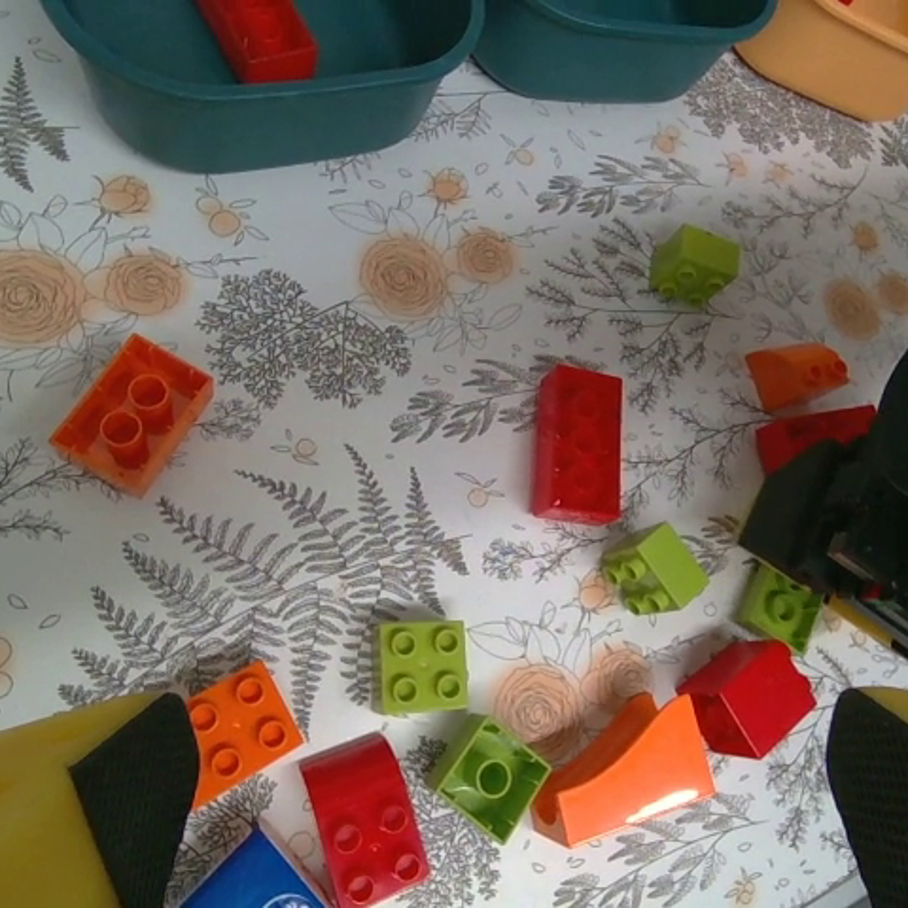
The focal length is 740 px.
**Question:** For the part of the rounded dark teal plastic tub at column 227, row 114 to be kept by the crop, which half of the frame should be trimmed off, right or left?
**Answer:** right

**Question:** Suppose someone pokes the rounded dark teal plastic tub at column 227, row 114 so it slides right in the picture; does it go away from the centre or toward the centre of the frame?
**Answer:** toward the centre

